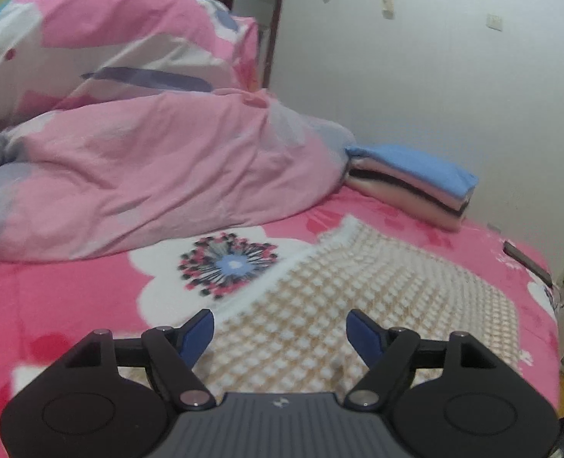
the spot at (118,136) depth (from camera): 0.370 m
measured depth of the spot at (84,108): 0.365 m
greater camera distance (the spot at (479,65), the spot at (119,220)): The spot at (479,65)
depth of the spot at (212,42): 0.490 m
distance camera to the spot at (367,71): 1.409 m
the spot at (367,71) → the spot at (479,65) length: 0.645 m
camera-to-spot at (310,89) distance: 1.714 m
